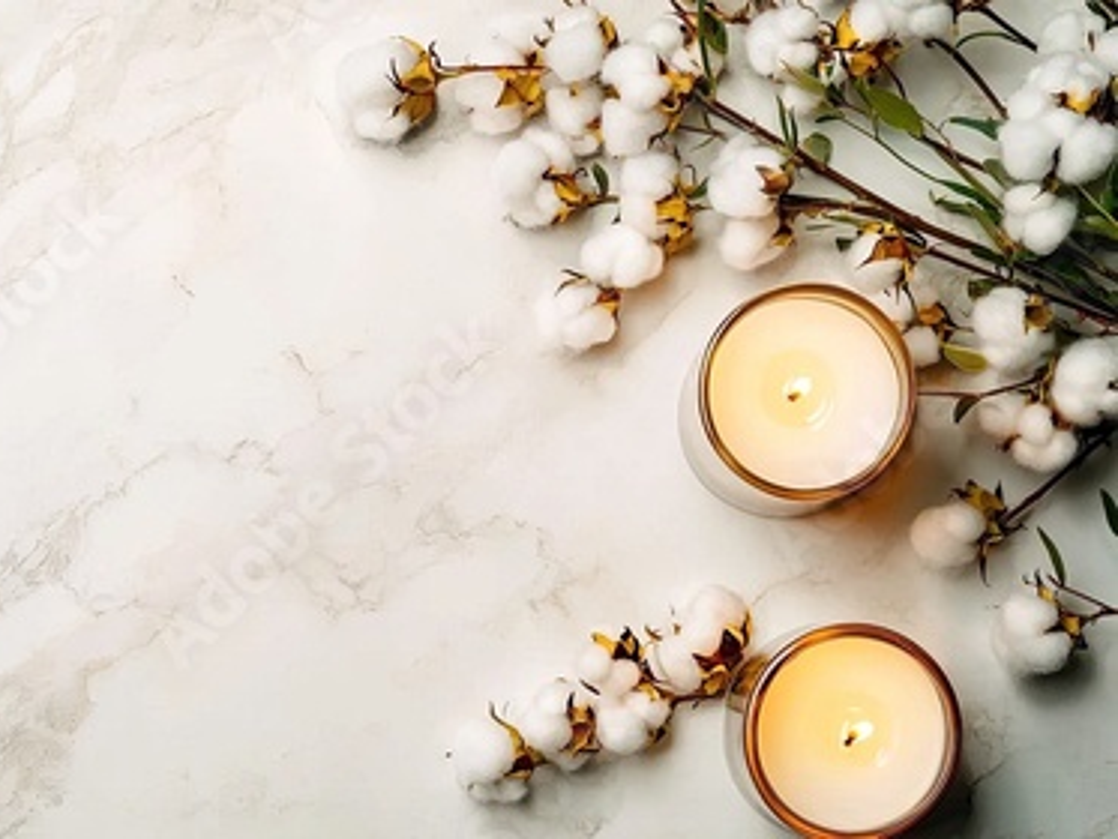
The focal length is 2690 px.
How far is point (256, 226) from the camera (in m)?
1.040
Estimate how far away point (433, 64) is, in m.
1.019
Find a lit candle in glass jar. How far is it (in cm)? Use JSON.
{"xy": [798, 400], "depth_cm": 99.6}
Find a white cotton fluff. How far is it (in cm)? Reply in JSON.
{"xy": [376, 88], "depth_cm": 101.0}
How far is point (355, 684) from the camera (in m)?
1.030
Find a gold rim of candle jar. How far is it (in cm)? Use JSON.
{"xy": [897, 364], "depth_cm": 97.3}
